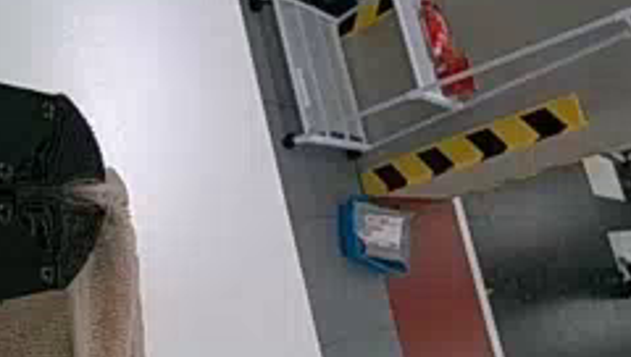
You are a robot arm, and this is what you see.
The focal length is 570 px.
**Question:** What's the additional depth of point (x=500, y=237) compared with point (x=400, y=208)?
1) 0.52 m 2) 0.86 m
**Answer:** 2) 0.86 m

